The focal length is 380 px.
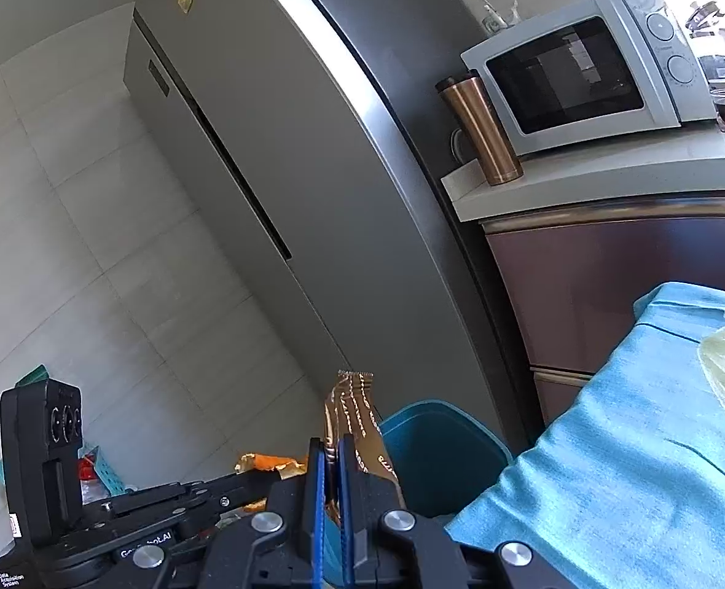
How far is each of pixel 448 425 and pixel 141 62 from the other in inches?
51.90

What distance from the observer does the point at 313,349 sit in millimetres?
1276

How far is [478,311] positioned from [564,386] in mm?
234

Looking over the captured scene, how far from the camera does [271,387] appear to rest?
1436 mm

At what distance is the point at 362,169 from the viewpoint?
2.043 feet

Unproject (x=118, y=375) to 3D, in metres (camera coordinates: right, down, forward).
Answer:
(-0.861, 0.260, 1.114)

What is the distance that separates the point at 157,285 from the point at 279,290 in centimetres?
46.7

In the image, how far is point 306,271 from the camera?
976 millimetres

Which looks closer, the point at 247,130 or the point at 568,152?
the point at 568,152

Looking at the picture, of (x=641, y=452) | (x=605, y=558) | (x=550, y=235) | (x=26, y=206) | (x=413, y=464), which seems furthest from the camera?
(x=26, y=206)

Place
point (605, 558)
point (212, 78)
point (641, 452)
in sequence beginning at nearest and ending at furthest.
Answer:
point (605, 558) → point (641, 452) → point (212, 78)

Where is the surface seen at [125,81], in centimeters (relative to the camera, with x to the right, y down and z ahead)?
(-84.9, -86.0, 106.1)

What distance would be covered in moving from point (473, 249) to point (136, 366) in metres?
1.160

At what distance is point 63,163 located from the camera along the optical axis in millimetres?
1020

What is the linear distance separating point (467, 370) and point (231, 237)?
2.883 feet

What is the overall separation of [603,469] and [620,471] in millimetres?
12

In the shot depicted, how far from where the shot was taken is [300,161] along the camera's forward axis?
72.3cm

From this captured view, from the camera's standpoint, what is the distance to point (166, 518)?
129 millimetres

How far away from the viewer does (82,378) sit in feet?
3.389

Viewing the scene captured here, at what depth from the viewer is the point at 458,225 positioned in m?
0.662

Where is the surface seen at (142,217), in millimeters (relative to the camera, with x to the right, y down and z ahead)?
(-785, -311, 1196)

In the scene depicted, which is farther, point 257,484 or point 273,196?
point 273,196

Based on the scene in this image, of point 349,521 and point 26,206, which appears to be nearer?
point 349,521
